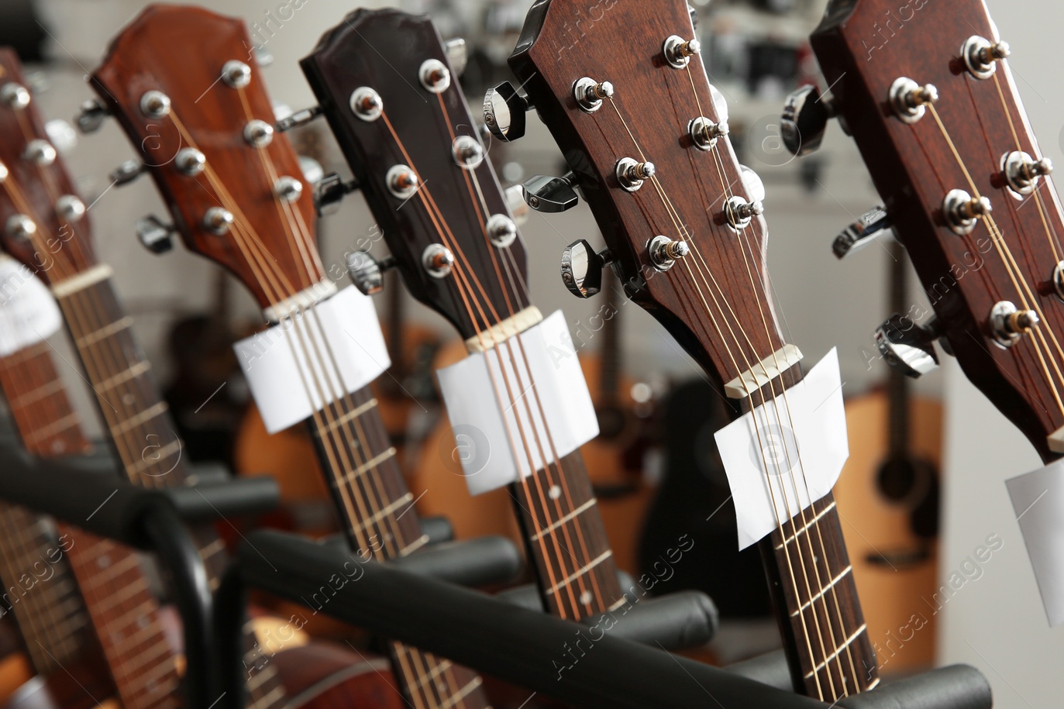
- How far back from the lens is the spot at column 171, row 160 in centimetres?
= 81.6
- How far back from the lens is the spot at column 412, row 217 in centimetres?
= 73.2
- How far back from the lens is the guitar headstock near column 967, row 187 in centimetres?
= 58.4
- How far back from the lens is the guitar neck near column 816, row 591 in centimetres?
= 62.0
- How far back from the lens is the spot at column 308, row 296 in centimetres?
= 82.1
- How far back from the lens is the spot at column 810, row 388 in centimetres?
= 61.1
